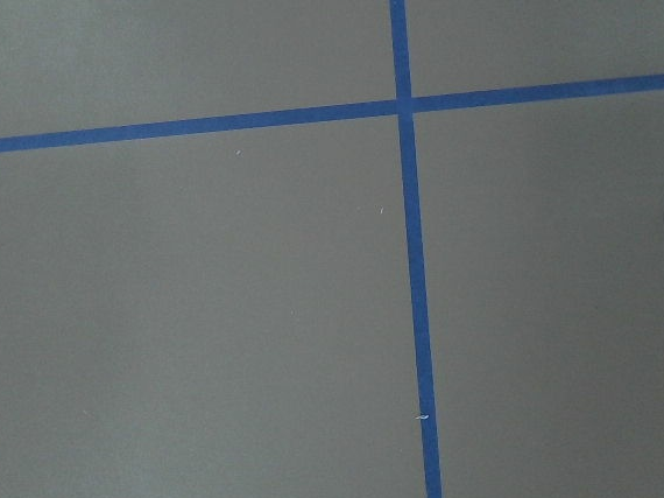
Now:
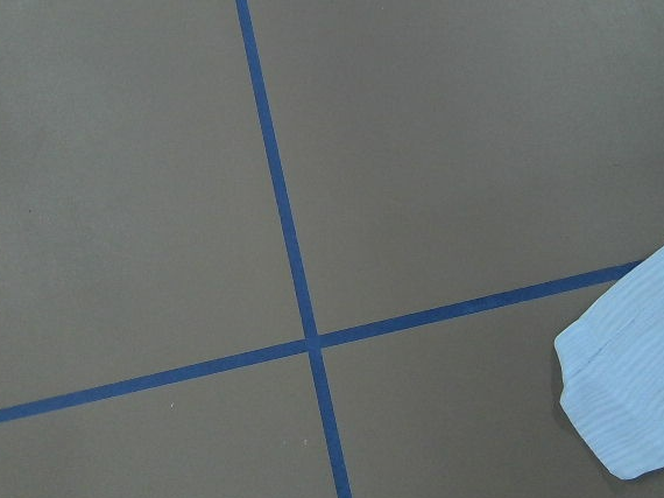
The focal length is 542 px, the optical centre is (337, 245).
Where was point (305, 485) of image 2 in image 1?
[376, 255]
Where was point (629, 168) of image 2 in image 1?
out of view
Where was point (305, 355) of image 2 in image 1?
[394, 118]
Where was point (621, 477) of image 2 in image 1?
out of view
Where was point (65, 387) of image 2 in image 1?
[122, 119]
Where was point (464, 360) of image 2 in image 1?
[575, 146]
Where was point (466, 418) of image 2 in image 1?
[566, 208]
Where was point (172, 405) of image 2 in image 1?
[240, 152]
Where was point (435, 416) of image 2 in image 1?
[531, 202]
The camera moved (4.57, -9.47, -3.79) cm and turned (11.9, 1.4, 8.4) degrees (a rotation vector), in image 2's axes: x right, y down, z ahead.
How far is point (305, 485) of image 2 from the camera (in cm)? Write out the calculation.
Same point in image 1: (376, 255)
Lens distortion: small
With the camera's turn undone = (376, 255) rotated by (-11.9, -1.4, -8.4) degrees = (373, 364)
Disparity in y = 364 - 485 = -121 px
Pixels from centre = 364 - 245 = 119 px
Depth = (focal length * move down - pixels from centre * move ahead) / disparity = (542 * (-9.47) - 119 * (-3.79)) / (-121) = (-5132.74 - (-451.01)) / (-121) = -4681.73 / (-121) = 38.7 cm
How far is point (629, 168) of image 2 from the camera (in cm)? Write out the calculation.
Same point in image 1: out of view, so can't triangulate
Depth ≈ 41.1 cm
